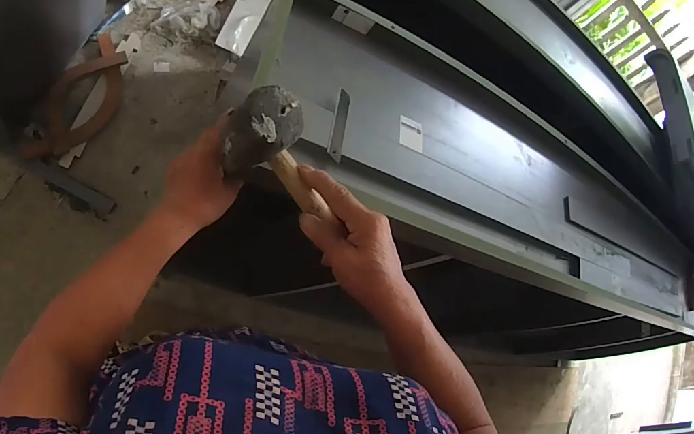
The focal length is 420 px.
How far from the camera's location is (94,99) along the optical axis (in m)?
1.17

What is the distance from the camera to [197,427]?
21.2 cm

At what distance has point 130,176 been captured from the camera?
1.22 m

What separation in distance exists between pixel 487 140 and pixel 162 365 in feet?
1.99

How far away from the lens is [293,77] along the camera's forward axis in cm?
49.7

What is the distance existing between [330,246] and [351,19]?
0.37 meters

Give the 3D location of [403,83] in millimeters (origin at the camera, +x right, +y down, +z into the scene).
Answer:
(90, -194, 605)

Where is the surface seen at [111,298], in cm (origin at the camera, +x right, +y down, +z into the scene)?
(-21.6, 8.5, 34.7)

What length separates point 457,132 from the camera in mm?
641

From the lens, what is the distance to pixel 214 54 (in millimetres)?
1449

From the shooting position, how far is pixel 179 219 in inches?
15.74

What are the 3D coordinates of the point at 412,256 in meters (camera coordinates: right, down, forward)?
(0.102, 0.062, 0.638)

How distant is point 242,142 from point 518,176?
0.54 metres

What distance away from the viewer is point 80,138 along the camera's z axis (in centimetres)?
112.9

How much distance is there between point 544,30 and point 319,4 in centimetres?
67.2

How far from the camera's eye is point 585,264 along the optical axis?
2.448 ft
